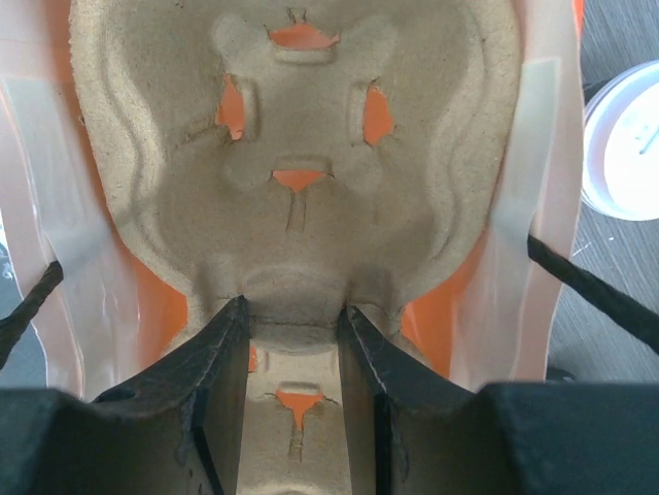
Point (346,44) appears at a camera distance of 11.9 centimeters.
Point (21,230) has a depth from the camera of 11.1 centimeters.
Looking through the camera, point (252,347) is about 14.4 centimeters away.
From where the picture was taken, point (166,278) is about 13.2 centimeters away.
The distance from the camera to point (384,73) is 12.2 centimeters.
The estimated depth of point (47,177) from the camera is 11.2 centimeters.
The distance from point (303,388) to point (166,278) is 6.2 centimeters.
